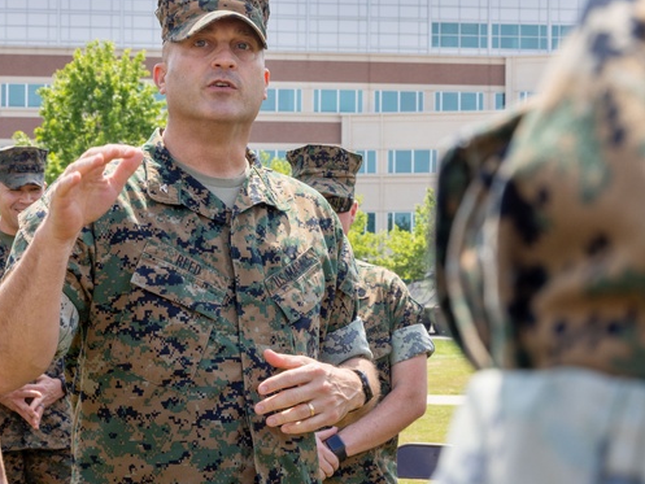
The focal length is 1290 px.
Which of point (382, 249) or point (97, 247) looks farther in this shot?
point (382, 249)

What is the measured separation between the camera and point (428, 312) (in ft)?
152

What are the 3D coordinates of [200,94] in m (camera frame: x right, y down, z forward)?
(-0.38, -0.46, 4.03)

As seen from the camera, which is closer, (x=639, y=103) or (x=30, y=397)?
(x=639, y=103)

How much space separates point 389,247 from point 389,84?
11.2 metres

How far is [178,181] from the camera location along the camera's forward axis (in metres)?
3.92

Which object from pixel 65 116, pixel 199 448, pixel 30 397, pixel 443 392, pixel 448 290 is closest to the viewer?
pixel 448 290

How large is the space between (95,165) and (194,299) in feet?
2.26

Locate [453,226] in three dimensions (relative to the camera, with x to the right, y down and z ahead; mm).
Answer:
(112, -13, 1101)

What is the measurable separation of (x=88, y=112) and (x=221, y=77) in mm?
32557

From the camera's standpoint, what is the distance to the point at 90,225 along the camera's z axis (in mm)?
3753

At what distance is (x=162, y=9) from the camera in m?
4.39

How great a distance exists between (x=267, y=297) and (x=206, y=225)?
0.94 feet

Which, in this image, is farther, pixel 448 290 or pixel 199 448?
pixel 199 448

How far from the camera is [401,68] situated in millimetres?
61283

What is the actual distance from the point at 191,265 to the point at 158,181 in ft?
0.95

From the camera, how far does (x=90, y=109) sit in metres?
36.0

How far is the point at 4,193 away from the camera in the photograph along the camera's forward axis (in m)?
8.45

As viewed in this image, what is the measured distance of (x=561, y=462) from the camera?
931mm

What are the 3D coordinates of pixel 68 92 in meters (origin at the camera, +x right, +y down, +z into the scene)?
(-7.06, -4.14, 35.92)

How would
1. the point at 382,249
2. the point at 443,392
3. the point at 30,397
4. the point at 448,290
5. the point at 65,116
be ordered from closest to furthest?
the point at 448,290 → the point at 30,397 → the point at 443,392 → the point at 65,116 → the point at 382,249

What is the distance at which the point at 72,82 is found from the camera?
3589cm

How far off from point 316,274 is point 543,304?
314 centimetres
